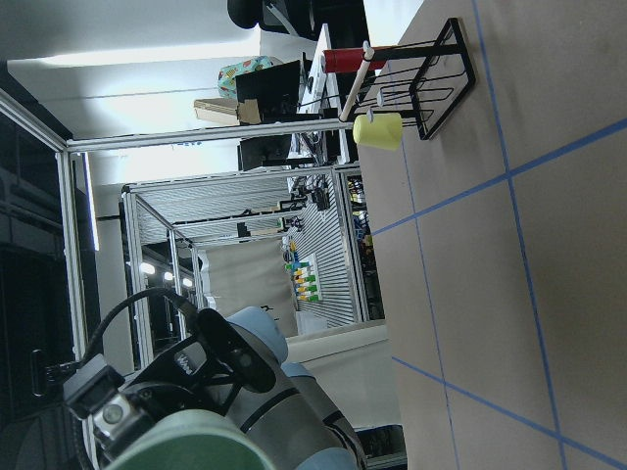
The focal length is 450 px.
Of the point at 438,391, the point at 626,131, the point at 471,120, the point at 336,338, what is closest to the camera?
the point at 626,131

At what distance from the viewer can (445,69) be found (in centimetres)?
84.9

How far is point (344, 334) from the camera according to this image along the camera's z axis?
2005 mm

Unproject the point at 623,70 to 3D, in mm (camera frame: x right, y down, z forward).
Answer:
(327, -173, 475)

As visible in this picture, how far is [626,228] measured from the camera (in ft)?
1.64

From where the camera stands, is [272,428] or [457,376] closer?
[272,428]

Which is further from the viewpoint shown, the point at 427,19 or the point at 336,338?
the point at 336,338

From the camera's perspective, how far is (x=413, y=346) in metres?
1.24

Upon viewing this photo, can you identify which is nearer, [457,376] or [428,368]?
[457,376]

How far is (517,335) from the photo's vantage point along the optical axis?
2.435 ft

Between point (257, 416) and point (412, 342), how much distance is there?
2.958ft

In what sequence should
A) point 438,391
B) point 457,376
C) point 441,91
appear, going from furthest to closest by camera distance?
point 438,391 → point 457,376 → point 441,91

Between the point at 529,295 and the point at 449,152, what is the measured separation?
12.82 inches

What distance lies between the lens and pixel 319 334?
6.834 feet

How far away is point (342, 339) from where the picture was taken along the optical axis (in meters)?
2.00

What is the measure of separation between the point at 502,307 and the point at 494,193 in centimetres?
19.8

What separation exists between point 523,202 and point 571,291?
0.15m

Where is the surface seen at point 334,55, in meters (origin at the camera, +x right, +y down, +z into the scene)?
(0.059, -0.504, 1.278)

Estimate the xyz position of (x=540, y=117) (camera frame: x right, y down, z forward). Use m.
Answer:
(0.308, -0.158, 0.613)

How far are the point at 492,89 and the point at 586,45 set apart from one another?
197mm

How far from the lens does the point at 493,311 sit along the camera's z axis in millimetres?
809

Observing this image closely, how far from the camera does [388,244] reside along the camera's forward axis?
133.9cm

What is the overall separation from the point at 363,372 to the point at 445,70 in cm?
147.9
